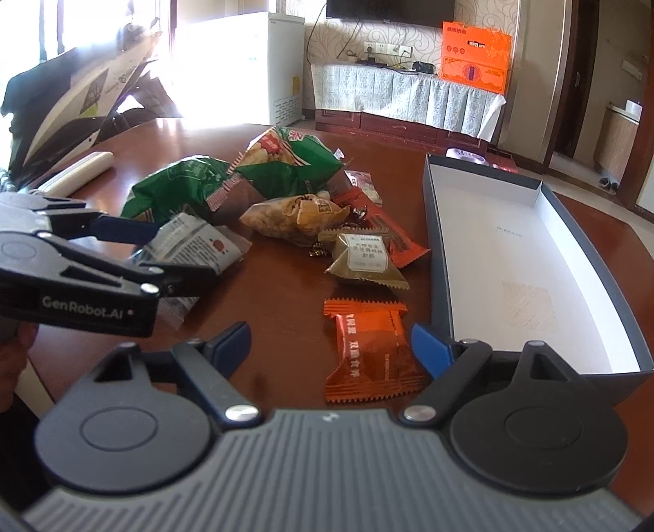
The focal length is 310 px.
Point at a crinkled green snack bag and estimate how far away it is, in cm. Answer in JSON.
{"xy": [285, 161], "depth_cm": 30.4}
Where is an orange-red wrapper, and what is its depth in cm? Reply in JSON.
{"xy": [405, 250], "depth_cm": 25.0}
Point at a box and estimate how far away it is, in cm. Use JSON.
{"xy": [475, 56], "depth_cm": 134.0}
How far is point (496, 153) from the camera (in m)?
1.869
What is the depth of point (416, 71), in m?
1.772
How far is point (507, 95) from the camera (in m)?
1.701
